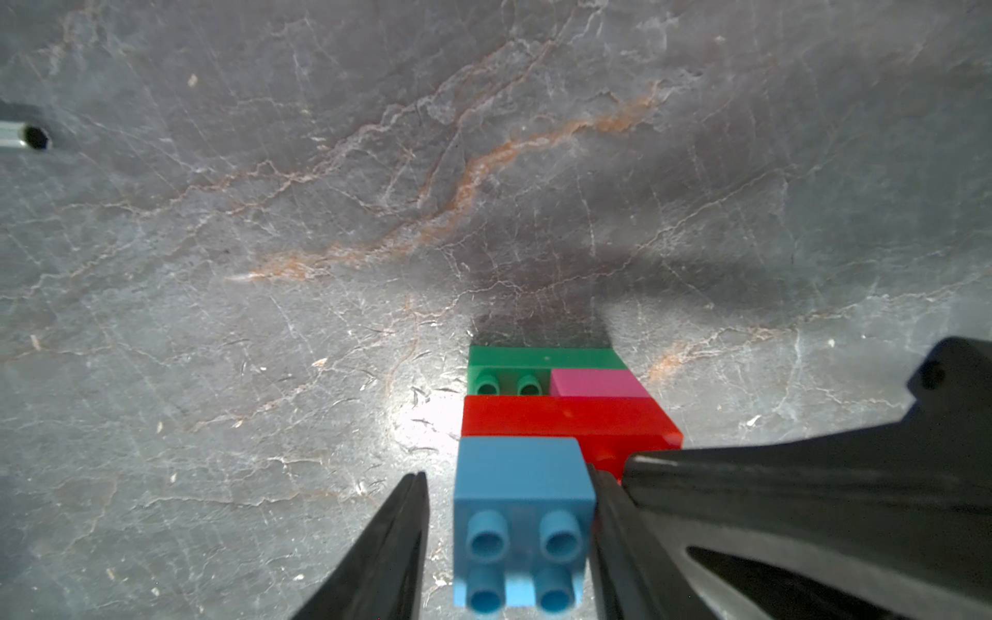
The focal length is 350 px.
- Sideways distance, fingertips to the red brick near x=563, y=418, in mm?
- right 19 millimeters
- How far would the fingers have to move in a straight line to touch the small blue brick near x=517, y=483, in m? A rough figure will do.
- roughly 0.02 meters
